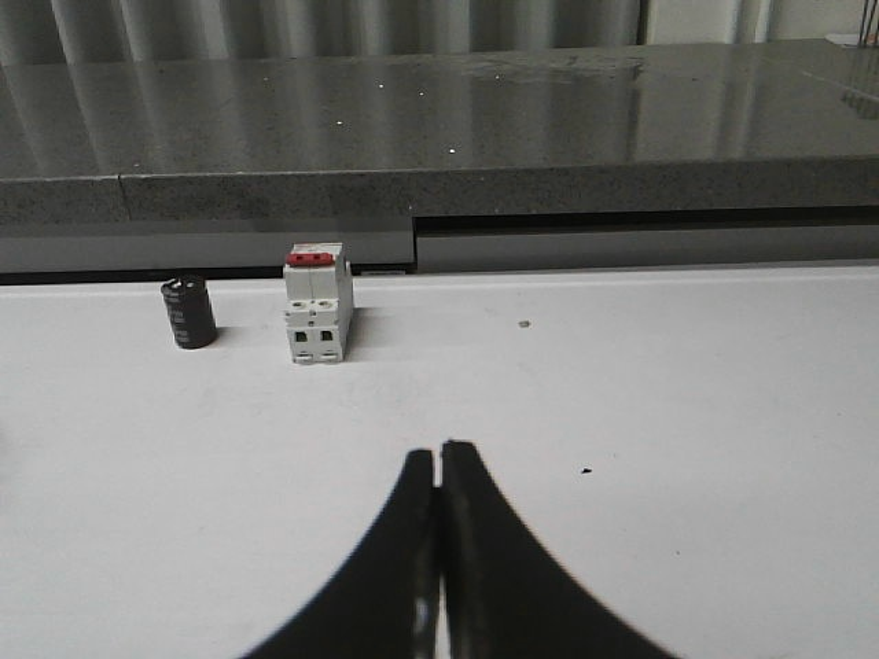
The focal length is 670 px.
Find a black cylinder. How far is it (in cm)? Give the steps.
Position in the image: (184, 294)
Endpoints: (180, 277), (199, 346)
Apparent size = √((199 − 180)² + (346 − 277)²) = 72 px
True size ≈ 5.1 cm
Depth = focal length × true size / apparent size = 670 × 5.1 / 72 = 47.5 cm
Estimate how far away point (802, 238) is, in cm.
58.2
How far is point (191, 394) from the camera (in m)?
0.44
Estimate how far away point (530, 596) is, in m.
0.07
